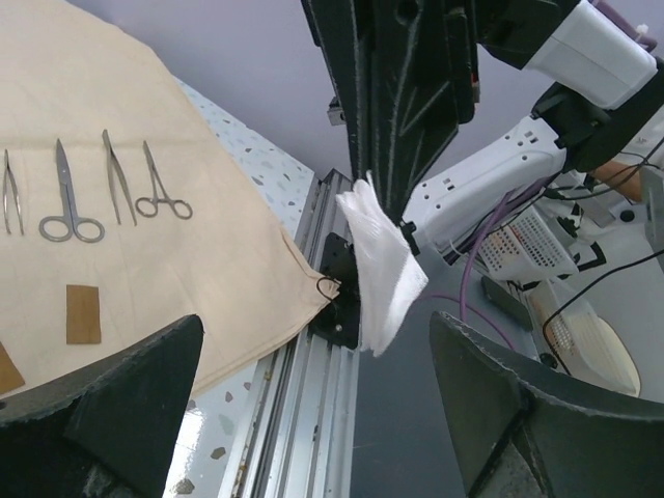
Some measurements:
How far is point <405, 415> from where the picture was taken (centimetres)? approx. 50.6 cm
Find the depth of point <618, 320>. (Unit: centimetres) approx. 153.7 cm
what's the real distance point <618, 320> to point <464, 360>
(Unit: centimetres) approx. 178.1 cm
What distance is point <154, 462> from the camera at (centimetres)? approx. 10.6 cm
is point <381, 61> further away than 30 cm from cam no
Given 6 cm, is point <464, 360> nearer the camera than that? no
